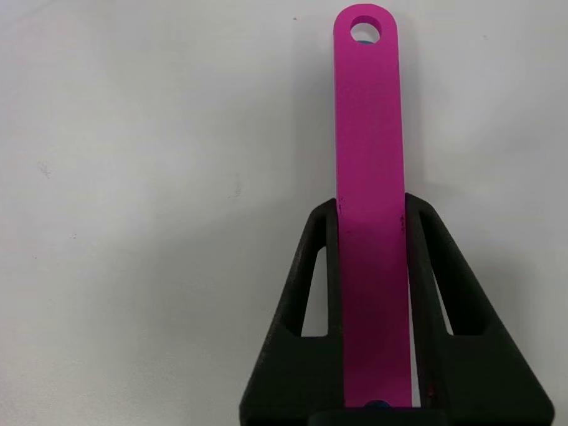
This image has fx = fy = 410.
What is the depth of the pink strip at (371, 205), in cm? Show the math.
Actual size ~ 2.0 cm
Endpoints: (335, 207), (405, 204)
Apparent size = sqrt((405 - 335)**2 + (207 - 204)**2) = 70 px
Depth = focal length * actual size / apparent size = 410 * 2.0 / 70 = 11.7 cm
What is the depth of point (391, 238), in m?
0.118
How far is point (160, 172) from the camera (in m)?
0.132
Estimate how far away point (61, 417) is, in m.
0.119
